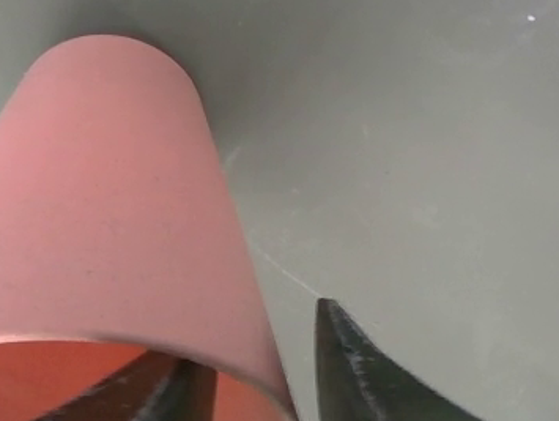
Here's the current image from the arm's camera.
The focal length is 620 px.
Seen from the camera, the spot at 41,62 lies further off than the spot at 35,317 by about 105 mm.
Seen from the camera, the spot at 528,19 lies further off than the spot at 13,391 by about 33 mm.
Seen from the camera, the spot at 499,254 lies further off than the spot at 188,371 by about 117 mm.
